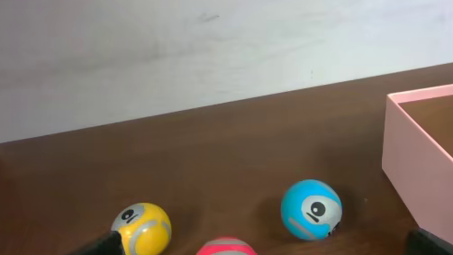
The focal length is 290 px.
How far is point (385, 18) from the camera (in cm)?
55.8
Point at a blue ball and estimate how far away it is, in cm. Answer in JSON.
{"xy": [312, 205], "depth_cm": 26.3}
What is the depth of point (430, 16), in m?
0.563
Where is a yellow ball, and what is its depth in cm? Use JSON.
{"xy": [141, 223], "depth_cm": 27.6}
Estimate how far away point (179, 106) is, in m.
0.612
